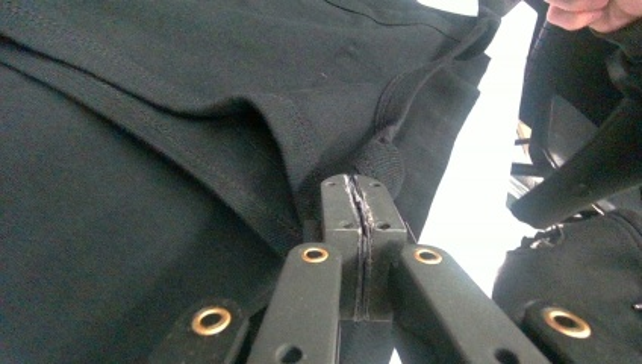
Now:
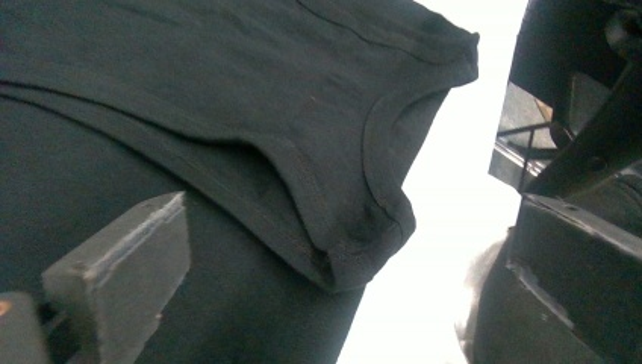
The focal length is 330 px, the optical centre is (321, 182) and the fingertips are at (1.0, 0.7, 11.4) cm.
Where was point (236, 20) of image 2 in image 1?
[244, 2]
